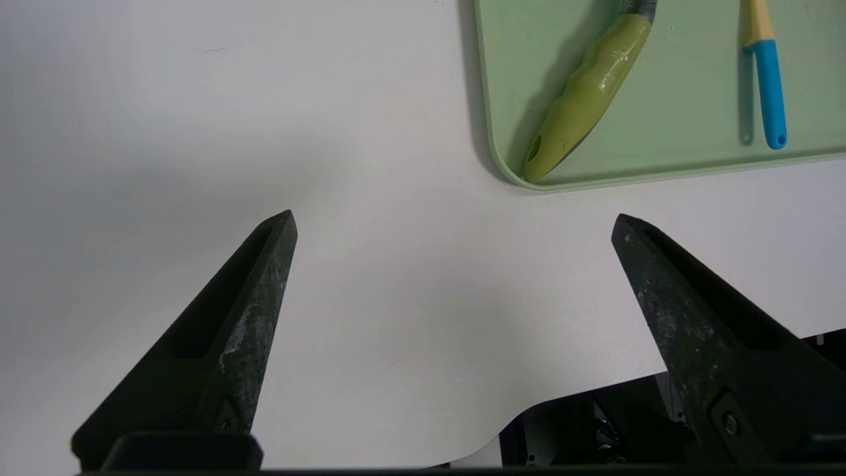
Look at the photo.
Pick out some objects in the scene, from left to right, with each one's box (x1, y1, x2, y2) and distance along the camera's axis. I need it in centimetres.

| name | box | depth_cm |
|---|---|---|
| green tray | [476, 0, 846, 190] | 29.9 |
| green handled tool | [523, 0, 657, 182] | 25.0 |

